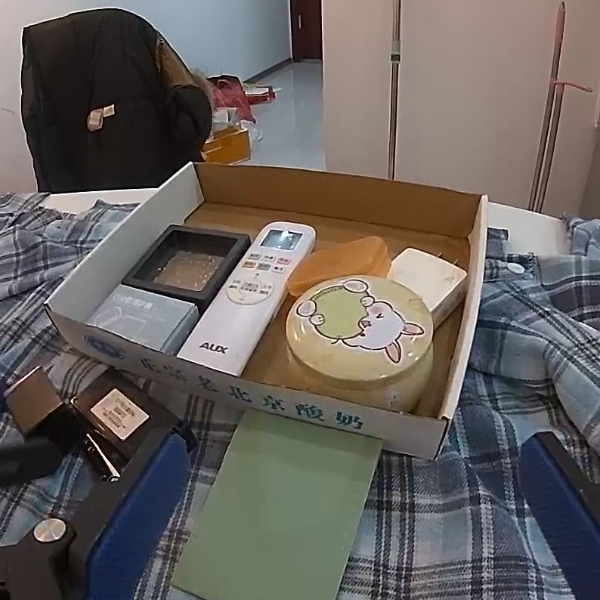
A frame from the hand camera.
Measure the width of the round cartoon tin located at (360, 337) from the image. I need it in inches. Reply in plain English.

The real width of the round cartoon tin located at (360, 337) is roughly 2.7 inches.

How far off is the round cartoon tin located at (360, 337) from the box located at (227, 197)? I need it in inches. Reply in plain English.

The estimated distance from the round cartoon tin located at (360, 337) to the box located at (227, 197) is 8.9 inches.

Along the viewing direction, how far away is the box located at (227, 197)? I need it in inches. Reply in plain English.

The box located at (227, 197) sits 14.8 inches from the camera.

